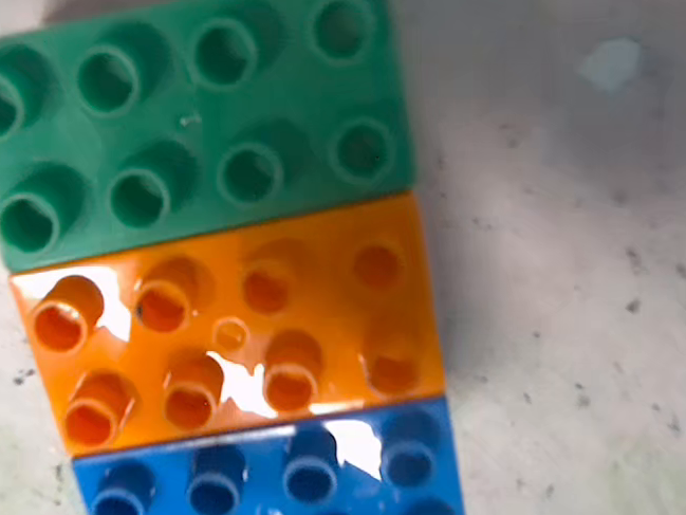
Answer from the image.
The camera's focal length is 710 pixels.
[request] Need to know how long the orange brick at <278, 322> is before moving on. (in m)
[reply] About 0.063 m
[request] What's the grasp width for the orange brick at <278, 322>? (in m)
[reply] About 0.030 m
